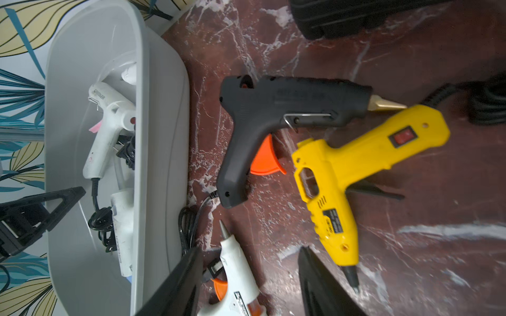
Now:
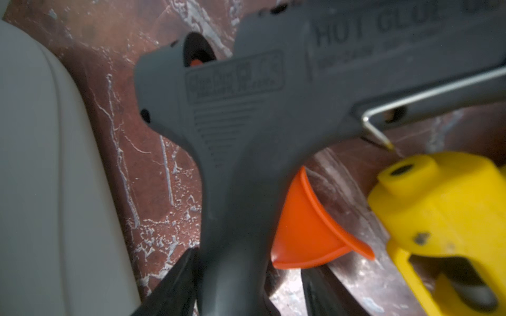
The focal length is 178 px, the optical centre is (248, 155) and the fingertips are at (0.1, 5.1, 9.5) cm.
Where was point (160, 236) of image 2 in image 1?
[205, 160]
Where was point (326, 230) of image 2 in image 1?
[275, 160]
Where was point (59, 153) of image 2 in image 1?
[180, 107]
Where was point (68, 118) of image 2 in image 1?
[184, 93]
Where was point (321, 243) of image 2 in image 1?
[269, 165]
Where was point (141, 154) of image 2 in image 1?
[208, 117]
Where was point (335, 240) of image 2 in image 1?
[274, 165]
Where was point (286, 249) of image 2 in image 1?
[257, 165]
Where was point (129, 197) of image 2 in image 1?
[196, 137]
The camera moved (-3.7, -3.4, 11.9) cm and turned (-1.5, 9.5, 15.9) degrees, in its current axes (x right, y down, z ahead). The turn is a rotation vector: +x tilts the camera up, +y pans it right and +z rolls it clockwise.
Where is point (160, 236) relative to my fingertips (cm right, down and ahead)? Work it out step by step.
In image 1: (205, 160)
Lens distortion: small
With the camera's turn undone = (205, 160) rotated by (1.5, -9.5, -15.9) degrees = (175, 172)
Parallax in y = 172 - 236 = -64 px
Pixels from centre = 172 - 155 = 17 px
Depth = (focal length * move down - pixels from centre * move ahead) / parallax = (178 * (-3.4) - 17 * 11.9) / (-64) = (-605.2 - 202.3) / (-64) = -807.5 / (-64) = 12.6 cm
Right of the camera: about -6.3 cm
Down from the camera: about 5.4 cm
From the fingertips = (right, down, depth) - fingertips = (-6.3, 5.4, 12.6) - (0.1, 5.1, 9.5) = (-6.4, 0.3, 3.1) cm
Between the fingers? no
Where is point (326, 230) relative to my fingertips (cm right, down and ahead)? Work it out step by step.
In image 1: (275, 160)
Lens distortion: small
With the camera's turn undone = (275, 160) rotated by (1.5, -9.5, -15.9) degrees = (245, 152)
Parallax in x = 245 - 326 = -81 px
Pixels from centre = 245 - 248 = -3 px
Depth = (focal length * move right - pixels from centre * move ahead) / parallax = (178 * (-3.7) - (-3) * 11.9) / (-81) = (-658.6 - (-35.7)) / (-81) = -622.9 / (-81) = 7.7 cm
Right of the camera: about 3.4 cm
Down from the camera: about 3.0 cm
From the fingertips = (right, down, depth) - fingertips = (3.4, 3.0, 7.7) - (0.1, 5.1, 9.5) = (3.3, -2.1, -1.8) cm
Between the fingers? no
